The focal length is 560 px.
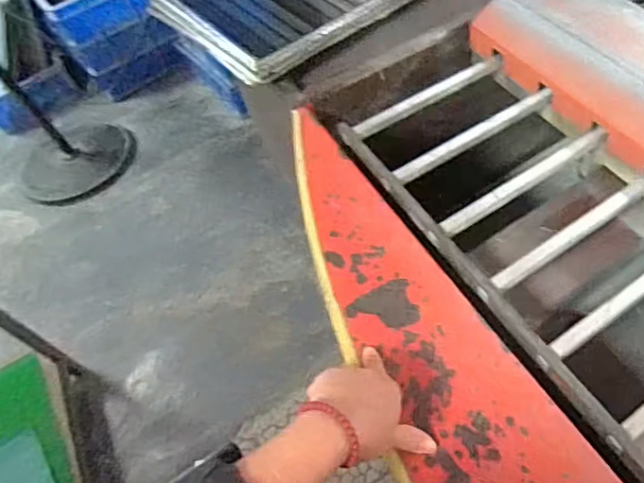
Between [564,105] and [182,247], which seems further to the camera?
[182,247]

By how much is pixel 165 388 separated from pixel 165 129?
3.784 feet

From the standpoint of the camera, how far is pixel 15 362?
178.4 centimetres

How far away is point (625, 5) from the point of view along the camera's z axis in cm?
75.3

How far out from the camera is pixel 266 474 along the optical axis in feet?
1.429

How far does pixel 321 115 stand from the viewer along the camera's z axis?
2.825 feet

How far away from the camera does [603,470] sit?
0.480 m

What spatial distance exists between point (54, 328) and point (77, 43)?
126.5 cm

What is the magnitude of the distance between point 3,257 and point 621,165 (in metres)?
2.081

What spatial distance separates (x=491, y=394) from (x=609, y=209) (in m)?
0.280

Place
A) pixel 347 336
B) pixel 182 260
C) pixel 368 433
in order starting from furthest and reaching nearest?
pixel 182 260, pixel 347 336, pixel 368 433

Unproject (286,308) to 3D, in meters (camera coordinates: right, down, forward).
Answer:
(-0.087, 0.195, 1.791)

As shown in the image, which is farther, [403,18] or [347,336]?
[403,18]

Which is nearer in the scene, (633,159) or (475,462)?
(475,462)

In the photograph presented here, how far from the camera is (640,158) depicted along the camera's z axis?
0.663 meters

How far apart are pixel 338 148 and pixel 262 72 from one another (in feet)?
0.624

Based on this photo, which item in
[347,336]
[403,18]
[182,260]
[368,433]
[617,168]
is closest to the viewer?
[368,433]

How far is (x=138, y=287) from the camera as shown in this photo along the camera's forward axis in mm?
1932

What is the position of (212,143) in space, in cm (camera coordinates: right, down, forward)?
(-39.6, -39.1, 230.7)

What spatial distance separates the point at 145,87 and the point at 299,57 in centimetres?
208.4

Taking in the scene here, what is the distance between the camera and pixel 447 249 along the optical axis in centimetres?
66.2

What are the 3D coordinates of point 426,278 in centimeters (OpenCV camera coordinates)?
(12.3, 4.1, 63.5)

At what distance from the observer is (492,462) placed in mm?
512
